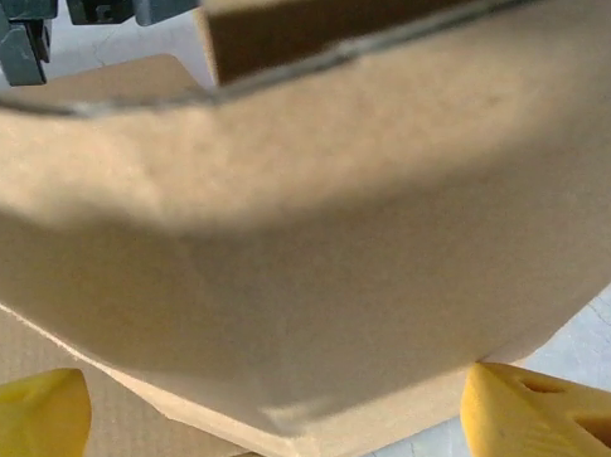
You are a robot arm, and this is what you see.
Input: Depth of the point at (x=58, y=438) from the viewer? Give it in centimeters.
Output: It's 8 centimeters away.
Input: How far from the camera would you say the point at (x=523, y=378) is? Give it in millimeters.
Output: Approximately 86 millimeters.
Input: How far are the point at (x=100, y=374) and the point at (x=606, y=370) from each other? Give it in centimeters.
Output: Looks like 16 centimeters.
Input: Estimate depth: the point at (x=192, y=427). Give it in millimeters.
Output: I'd say 156 millimeters.
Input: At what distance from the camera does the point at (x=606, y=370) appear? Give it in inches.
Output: Close to 6 inches.
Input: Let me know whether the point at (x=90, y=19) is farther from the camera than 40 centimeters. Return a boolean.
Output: false
